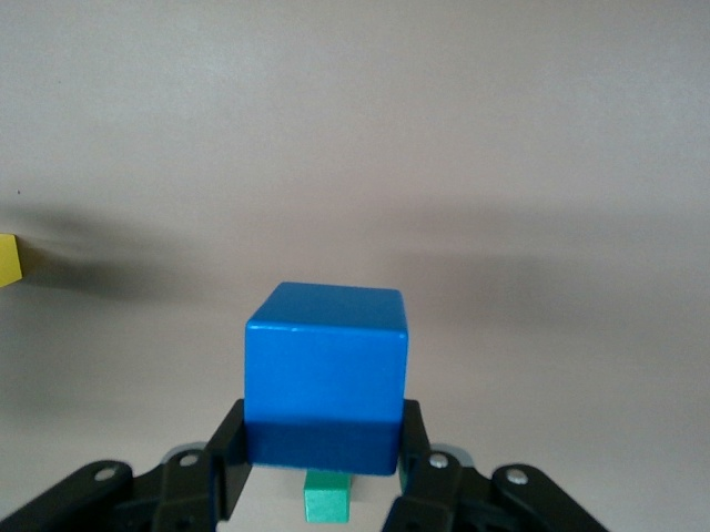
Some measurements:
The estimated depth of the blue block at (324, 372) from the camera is 13 centimetres.
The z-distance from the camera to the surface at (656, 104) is 39 centimetres.
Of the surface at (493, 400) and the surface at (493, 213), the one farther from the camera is the surface at (493, 400).
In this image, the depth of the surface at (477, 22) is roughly 37 centimetres.
